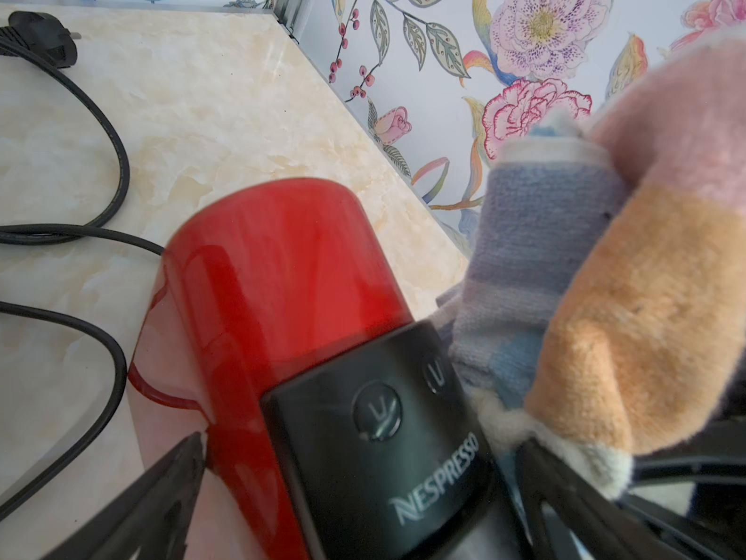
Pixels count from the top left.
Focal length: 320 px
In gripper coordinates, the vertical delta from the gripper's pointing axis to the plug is 13.6cm up.
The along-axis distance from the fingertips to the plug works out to 24.3cm.
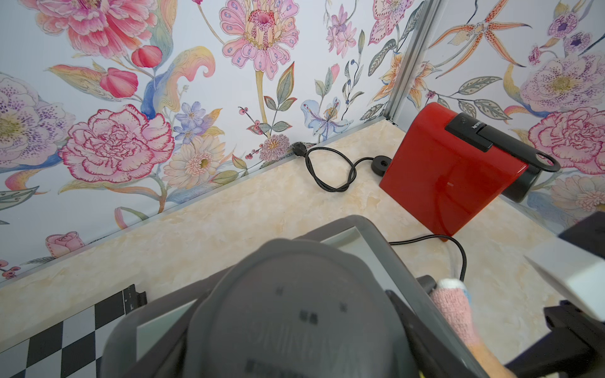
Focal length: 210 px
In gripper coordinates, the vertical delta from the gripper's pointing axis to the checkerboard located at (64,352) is 21.8cm down.
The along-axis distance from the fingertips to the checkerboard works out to 9.0cm.
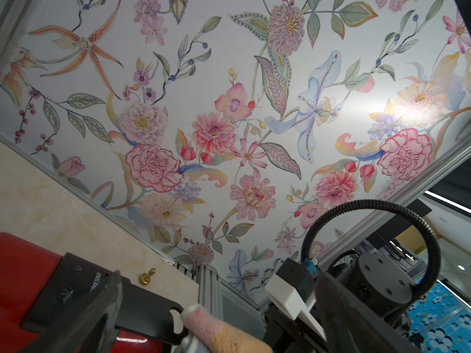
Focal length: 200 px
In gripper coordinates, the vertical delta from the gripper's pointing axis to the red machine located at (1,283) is 4.8cm down.
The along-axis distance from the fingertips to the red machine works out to 3.4cm.
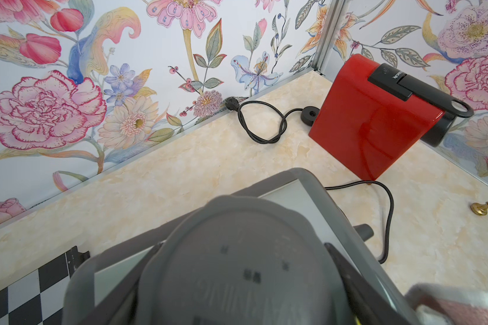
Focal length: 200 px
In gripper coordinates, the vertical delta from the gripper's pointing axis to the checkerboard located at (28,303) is 22.1cm down.
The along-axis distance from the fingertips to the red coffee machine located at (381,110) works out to 29.0cm.
